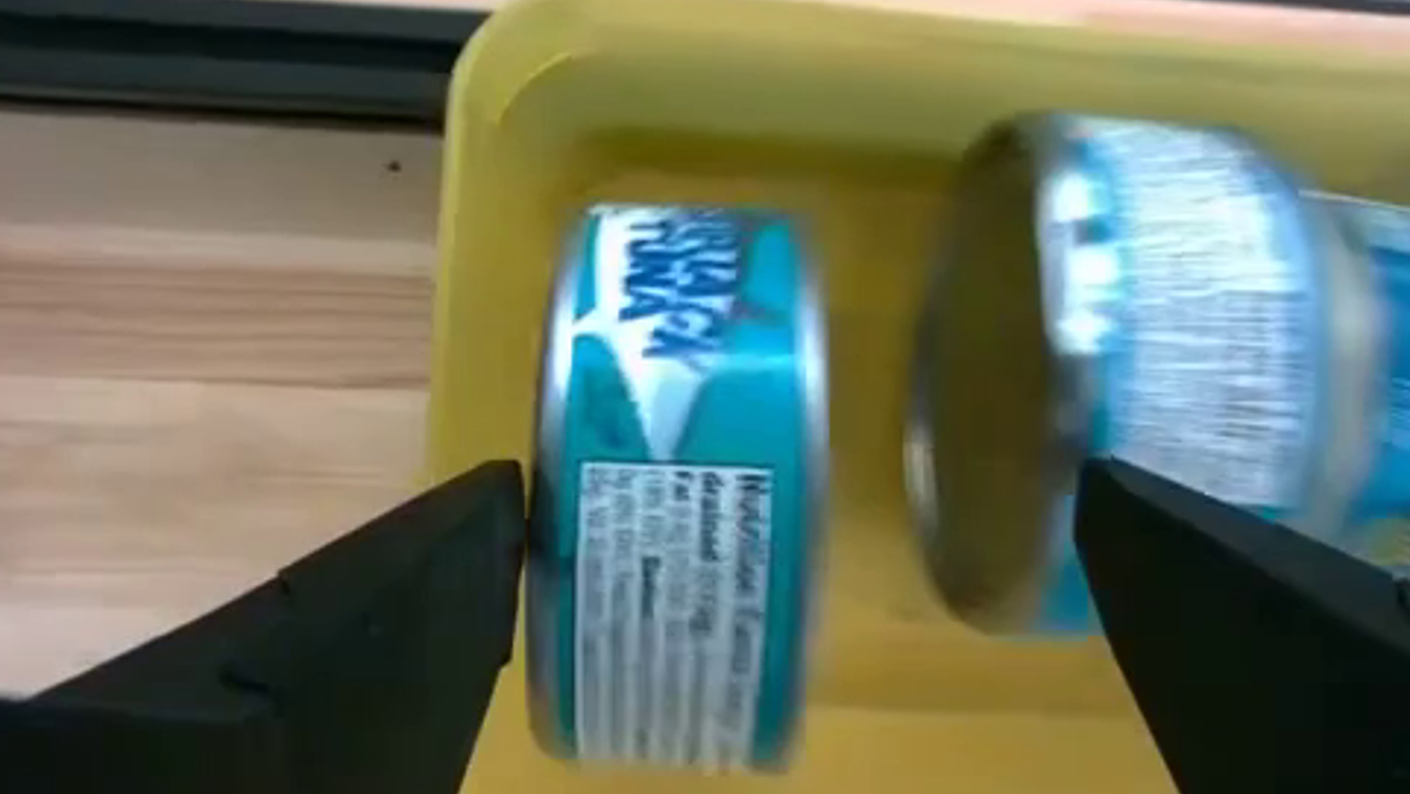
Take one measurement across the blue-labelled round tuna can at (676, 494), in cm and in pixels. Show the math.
True size ≈ 7.0 cm
Edge pixels: (663, 766), (691, 207)
Apparent size = √((691 - 663)² + (766 - 207)²) = 560 px
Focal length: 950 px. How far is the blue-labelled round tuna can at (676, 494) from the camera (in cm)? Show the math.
Depth = focal length × true size / apparent size = 950 × 7.0 / 560 = 11.9 cm
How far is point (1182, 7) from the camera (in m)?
0.22
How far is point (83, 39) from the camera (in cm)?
18.2
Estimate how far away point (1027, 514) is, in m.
0.13
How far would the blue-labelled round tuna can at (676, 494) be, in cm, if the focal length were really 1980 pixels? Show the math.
Depth = focal length × true size / apparent size = 1980 × 7.0 / 560 = 24.8 cm
